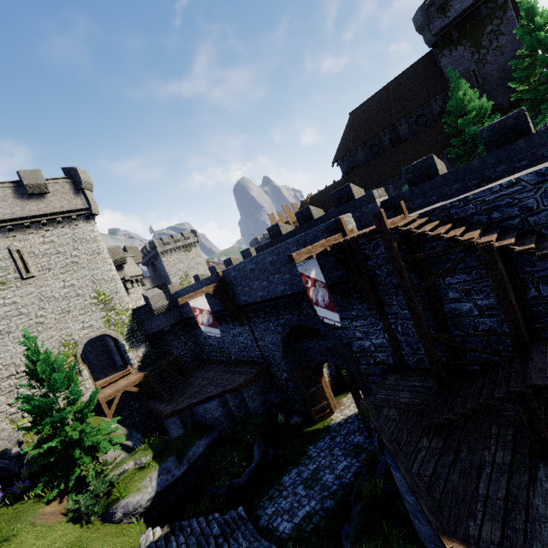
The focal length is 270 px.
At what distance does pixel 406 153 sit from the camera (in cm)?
3156

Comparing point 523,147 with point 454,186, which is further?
point 454,186

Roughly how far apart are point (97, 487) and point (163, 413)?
5.25 metres

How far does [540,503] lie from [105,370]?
32588 mm

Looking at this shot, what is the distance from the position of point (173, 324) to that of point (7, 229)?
13755mm

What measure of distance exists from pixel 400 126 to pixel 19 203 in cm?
3850

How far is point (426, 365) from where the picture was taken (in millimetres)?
11008

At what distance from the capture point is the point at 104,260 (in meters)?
23.5

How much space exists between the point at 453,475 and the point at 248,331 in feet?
46.1

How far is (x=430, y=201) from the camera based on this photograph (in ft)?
39.9

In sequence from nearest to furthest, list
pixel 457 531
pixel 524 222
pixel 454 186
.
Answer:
pixel 457 531 < pixel 524 222 < pixel 454 186

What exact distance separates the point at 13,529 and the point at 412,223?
1822cm

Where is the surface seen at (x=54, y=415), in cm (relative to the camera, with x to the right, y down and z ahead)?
(-1012, 653, 1262)

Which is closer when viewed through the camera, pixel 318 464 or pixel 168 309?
pixel 318 464

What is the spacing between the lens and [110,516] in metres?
11.7

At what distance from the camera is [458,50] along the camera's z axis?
27.6 metres

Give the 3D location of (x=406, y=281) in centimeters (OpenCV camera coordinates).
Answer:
(415, 23, 859)

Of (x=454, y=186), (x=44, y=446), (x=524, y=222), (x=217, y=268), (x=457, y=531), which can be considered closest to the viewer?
(x=457, y=531)

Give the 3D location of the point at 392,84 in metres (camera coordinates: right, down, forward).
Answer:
(14.96, -23.92, 34.56)

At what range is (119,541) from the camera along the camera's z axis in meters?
10.8

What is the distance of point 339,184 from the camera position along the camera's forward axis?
3891 cm

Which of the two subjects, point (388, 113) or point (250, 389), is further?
point (388, 113)

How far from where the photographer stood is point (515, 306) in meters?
6.93
